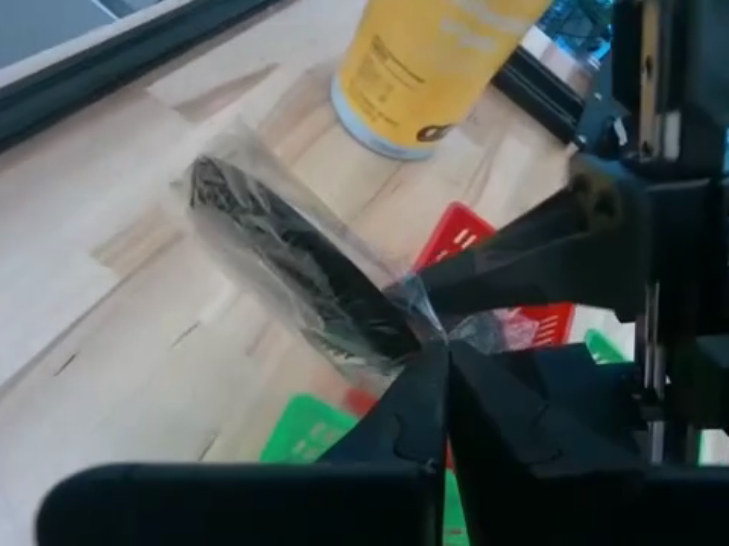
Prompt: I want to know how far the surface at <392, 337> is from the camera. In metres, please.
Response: Its depth is about 0.134 m.

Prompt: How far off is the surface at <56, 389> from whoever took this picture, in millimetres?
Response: It's roughly 243 mm from the lens.

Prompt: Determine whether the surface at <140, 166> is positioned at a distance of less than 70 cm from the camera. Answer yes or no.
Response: yes

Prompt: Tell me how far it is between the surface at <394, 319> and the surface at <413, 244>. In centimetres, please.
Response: Around 24.7 cm.

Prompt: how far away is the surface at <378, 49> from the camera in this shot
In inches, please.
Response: The surface at <378, 49> sits about 13.6 in away.

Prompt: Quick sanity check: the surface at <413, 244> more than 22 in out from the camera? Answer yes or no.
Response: no

